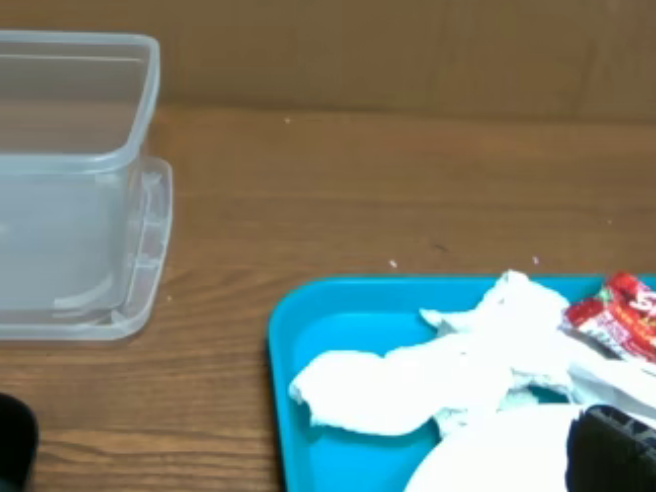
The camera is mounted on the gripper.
[request] How far do the fingertips need to slide left or right to match up with the teal plastic serving tray at [349, 470]?
[reply] 3.9 cm right
[request] Forward gap along the approach axis between gripper tips and the teal plastic serving tray at [349, 470]?
[reply] 13.0 cm
[request] up or down in the cam view to aim at the teal plastic serving tray at [349, 470]
[reply] Down
